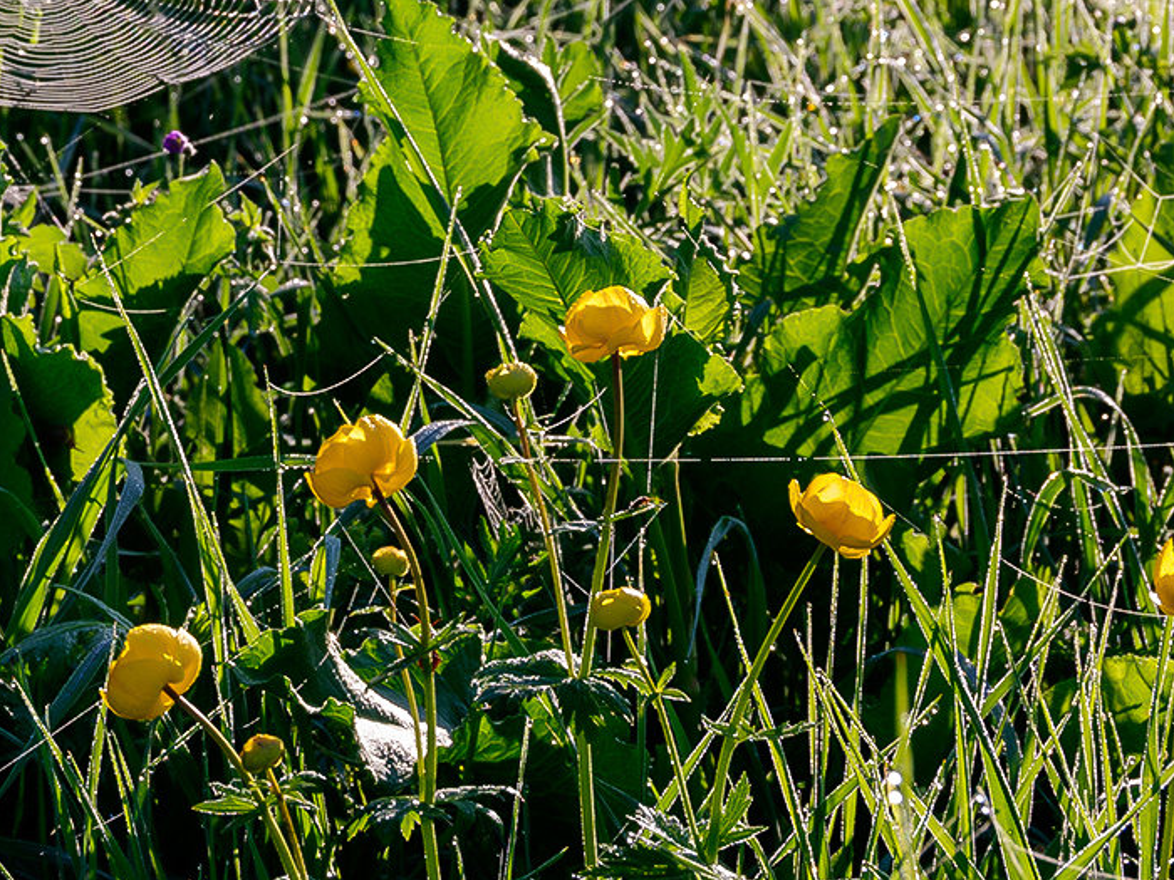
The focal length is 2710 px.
How far off is point (415, 185) from whoever took this picture?
Answer:
1.34 m
How far is the serrated leaf at (903, 347) from me, looking through this camera?
Answer:
1.25 m
Depth to point (923, 270), please.
Answer:
1.24 m
What depth would a depth sensor at the camera report for point (820, 409)?
Answer:
1.22 m
